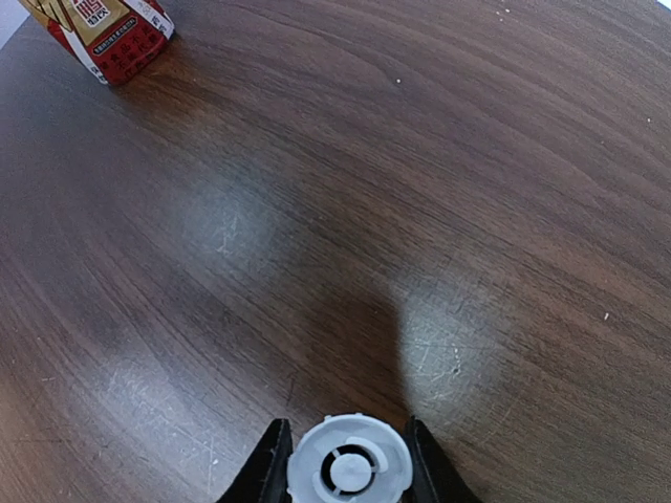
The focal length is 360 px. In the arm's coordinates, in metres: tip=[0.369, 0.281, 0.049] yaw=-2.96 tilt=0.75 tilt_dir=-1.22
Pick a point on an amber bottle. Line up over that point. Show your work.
Amber bottle: pixel (105, 37)
Going straight down, the gripper lands at: (346, 439)
Error right in the picture: about -0.146 m
Error up in the picture: about 0.203 m
Picture right, in the arm's axes = (cos(yaw), sin(yaw)) = (cos(-2.96), sin(-2.96)) = (-0.984, -0.181)
Picture up, in the arm's axes = (-sin(yaw), cos(yaw)) = (0.181, -0.984)
Move = error right * picture right + error up * picture up = -0.146 * (-0.984, -0.181) + 0.203 * (0.181, -0.984) = (0.180, -0.173) m
Target = tip + move = (0.369, 0.281) + (0.180, -0.173) = (0.549, 0.108) m
Distance to move = sqrt(0.180^2 + (-0.173)^2) = 0.250 m
Lined up before moving (within 0.02 m)? 0.250 >= 0.02, so no
